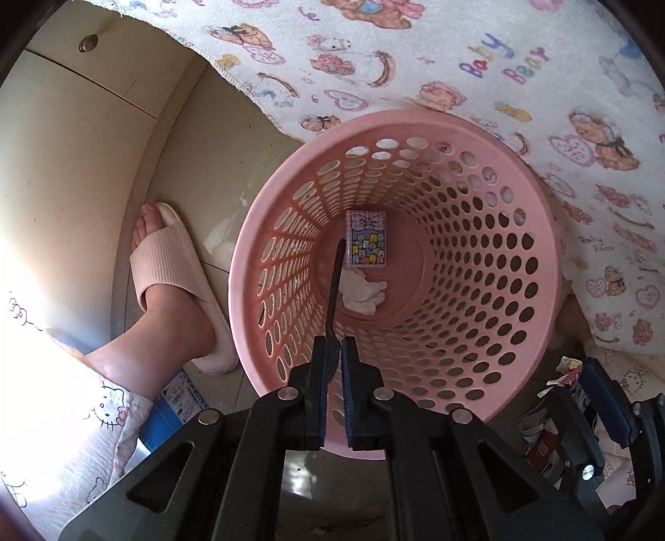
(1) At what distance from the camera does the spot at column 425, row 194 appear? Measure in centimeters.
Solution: 24.2 centimeters
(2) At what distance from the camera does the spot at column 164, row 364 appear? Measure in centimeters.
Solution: 22.4 centimeters
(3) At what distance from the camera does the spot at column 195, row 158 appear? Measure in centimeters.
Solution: 30.8 centimeters
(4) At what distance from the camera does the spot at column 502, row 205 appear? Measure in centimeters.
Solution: 16.7 centimeters
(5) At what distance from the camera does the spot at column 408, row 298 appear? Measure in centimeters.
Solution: 35.1 centimeters
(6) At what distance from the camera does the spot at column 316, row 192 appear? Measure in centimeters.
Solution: 17.5 centimeters
